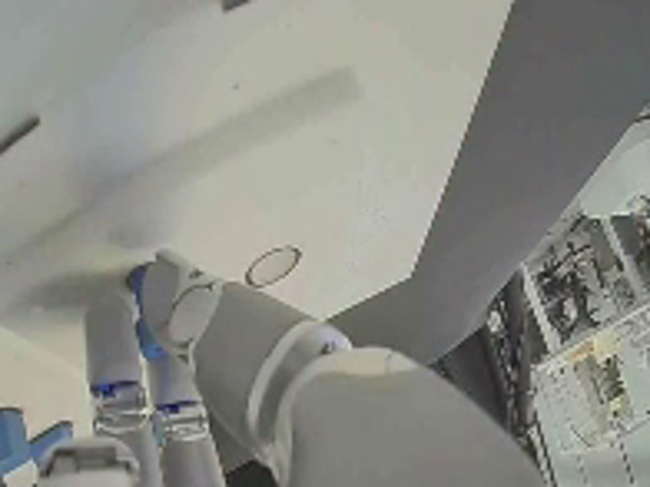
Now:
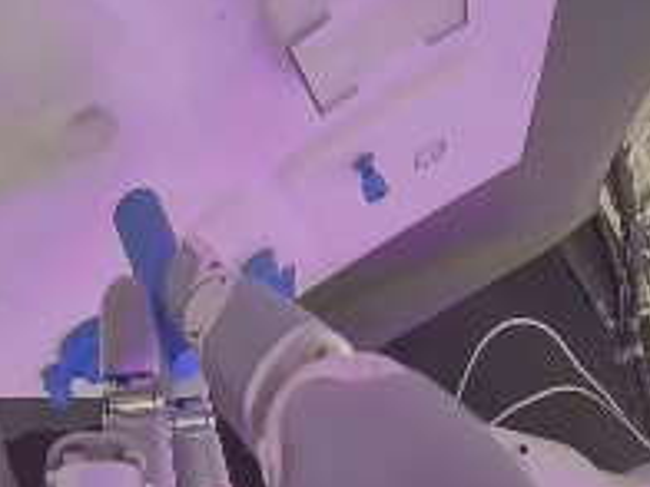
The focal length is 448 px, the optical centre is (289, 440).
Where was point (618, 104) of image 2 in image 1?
[540, 211]
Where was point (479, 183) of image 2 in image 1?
[353, 305]
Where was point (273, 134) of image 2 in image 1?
out of view
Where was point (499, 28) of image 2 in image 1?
[408, 50]
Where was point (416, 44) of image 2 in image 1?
[196, 10]
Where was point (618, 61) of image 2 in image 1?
[558, 153]
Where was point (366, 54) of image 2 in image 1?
[42, 29]
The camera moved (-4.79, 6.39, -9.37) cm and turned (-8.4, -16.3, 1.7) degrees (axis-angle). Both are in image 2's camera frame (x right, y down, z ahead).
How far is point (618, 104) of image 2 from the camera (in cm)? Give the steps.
Same point in image 1: (540, 211)
Lens distortion: too large to triangulate
Estimated depth ≈ 27.4 cm
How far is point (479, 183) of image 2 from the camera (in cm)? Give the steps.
Same point in image 1: (353, 305)
Lens distortion: too large to triangulate
Estimated depth ≈ 32.0 cm
